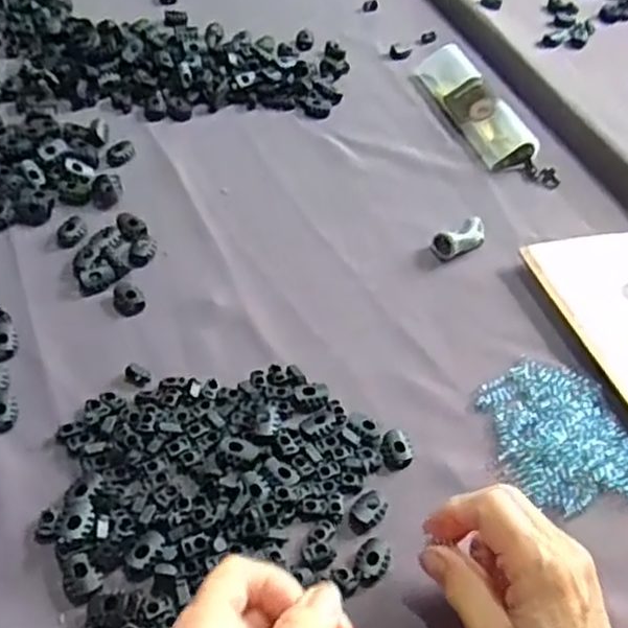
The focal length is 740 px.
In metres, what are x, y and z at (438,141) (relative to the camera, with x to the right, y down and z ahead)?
(0.108, -0.148, 0.655)

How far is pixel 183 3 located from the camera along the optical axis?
2.564 feet

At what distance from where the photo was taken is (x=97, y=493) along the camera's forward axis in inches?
15.18

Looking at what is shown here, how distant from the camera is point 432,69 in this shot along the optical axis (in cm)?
72.8

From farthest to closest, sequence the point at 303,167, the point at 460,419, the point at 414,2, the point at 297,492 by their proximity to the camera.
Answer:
1. the point at 414,2
2. the point at 303,167
3. the point at 460,419
4. the point at 297,492

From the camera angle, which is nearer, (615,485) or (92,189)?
(615,485)

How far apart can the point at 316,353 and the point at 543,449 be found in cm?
15.3

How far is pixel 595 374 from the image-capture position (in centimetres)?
48.0

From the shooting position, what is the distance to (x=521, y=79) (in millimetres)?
744

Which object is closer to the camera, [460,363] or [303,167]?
[460,363]

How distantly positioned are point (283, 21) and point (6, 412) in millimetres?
517

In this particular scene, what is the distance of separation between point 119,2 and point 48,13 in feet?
0.25

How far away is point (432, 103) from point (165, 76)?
237 mm

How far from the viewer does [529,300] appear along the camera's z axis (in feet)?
1.74

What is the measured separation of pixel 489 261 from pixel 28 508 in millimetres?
359

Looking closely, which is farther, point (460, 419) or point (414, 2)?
point (414, 2)

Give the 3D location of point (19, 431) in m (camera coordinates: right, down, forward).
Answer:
(-0.163, 0.065, 0.417)

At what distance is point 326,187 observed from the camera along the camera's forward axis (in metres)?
0.60

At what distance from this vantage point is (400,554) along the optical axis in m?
0.38

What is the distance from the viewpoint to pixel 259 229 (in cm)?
56.0

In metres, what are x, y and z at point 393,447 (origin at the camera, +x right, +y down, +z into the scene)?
(0.046, 0.078, 0.426)

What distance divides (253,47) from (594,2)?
0.41 meters

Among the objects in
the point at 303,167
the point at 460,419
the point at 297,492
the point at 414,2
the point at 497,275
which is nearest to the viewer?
the point at 297,492
